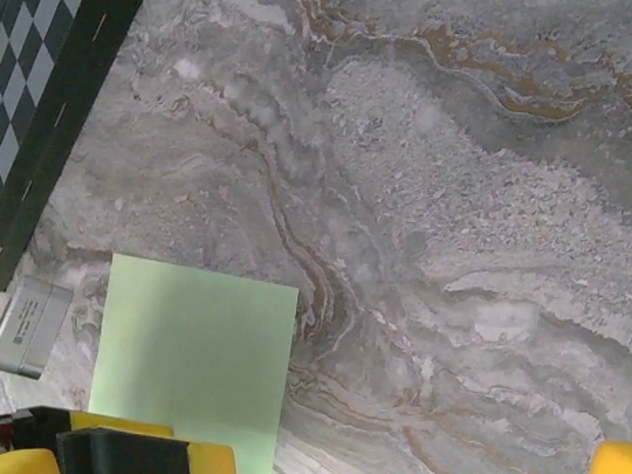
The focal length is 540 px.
1. I want to know how far point 492,244 is from the camera. I need it in inches.
The scene depth at point 492,244 is 8.0 inches.
2. Point 380,55 — depth? I need it in inches.
The photo places point 380,55 at a depth of 10.1 inches.
3. Could you estimate how far point 475,352 is from the camera? I need it in inches.
The range from the camera to point 475,352 is 7.9 inches.
4. Is point 492,148 more distant from the camera than 10 inches?
No.
5. What depth does the camera see point 484,200 at? I need it in inches.
The camera sees point 484,200 at a depth of 8.2 inches.
